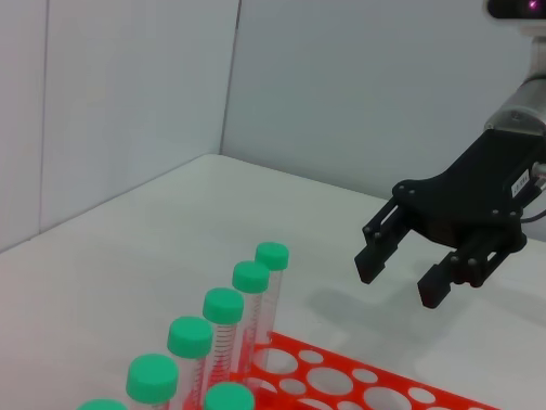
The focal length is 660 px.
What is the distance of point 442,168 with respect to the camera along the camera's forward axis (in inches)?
34.74

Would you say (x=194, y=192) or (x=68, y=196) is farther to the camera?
(x=194, y=192)

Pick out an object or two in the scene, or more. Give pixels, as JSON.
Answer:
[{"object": "rack", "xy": [381, 405]}]

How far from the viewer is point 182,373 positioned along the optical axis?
1.030 feet

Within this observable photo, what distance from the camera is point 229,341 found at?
35.2 centimetres

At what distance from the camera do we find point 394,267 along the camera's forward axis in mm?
703

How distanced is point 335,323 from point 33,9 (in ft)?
1.20

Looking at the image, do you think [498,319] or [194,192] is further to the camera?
[194,192]

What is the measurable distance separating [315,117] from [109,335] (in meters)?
0.51

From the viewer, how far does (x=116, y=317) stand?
52.7cm

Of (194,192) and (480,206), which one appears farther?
(194,192)

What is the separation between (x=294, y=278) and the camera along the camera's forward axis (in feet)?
2.10

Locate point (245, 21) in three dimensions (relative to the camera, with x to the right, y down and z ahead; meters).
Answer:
(-0.038, -0.254, 0.919)

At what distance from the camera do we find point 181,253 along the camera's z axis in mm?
650

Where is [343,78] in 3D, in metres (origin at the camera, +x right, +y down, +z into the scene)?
(0.096, -0.171, 0.893)

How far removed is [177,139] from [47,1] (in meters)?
0.31

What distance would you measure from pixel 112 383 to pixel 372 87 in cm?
56.8

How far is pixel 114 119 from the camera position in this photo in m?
0.71
